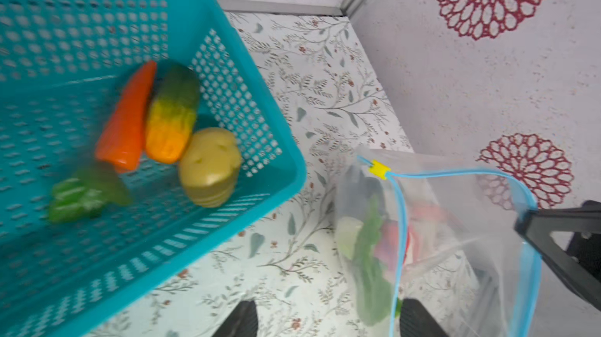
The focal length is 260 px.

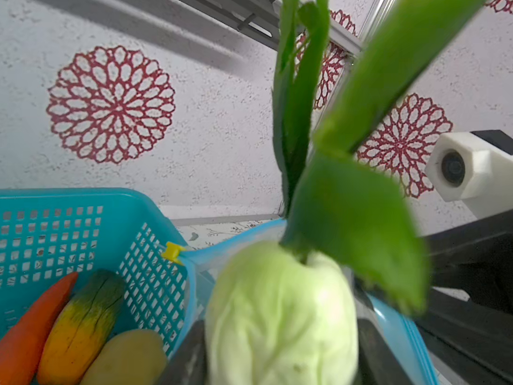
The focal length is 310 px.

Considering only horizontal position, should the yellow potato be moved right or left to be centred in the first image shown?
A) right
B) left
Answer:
A
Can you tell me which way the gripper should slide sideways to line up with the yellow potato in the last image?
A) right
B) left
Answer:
B
